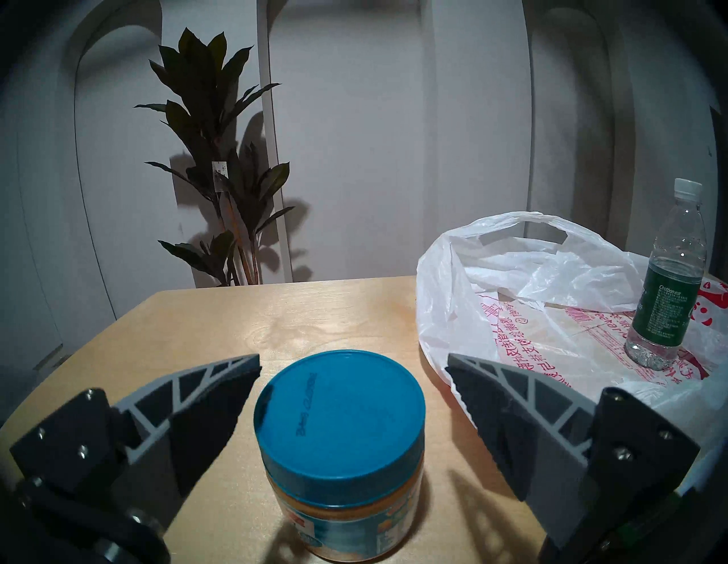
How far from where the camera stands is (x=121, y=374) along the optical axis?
0.267 metres

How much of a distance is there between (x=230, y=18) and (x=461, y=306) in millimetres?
1595

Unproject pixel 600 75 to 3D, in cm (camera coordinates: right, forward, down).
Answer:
(152.2, 129.1, -129.1)

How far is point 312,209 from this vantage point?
5.012 feet

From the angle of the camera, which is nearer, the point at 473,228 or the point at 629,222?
the point at 473,228

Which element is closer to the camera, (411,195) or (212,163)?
(212,163)

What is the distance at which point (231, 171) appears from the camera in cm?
115.2

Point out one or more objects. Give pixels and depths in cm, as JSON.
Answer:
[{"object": "blue-lidded jar", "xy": [341, 445], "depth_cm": 9.6}]

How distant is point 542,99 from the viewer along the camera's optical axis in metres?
1.363

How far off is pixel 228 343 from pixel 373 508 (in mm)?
280

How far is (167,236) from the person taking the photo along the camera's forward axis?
1.512 m

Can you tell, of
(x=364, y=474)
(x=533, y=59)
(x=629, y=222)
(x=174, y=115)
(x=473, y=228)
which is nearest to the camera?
(x=364, y=474)

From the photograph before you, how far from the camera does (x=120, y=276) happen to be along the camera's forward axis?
5.220 feet

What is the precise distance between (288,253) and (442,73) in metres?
1.197

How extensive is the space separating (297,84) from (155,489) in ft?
5.438

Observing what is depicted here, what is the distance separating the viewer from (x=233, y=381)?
9.0 centimetres

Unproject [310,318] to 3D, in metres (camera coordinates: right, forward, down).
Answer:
(-0.065, 0.370, 0.051)

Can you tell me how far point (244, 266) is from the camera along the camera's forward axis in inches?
51.18
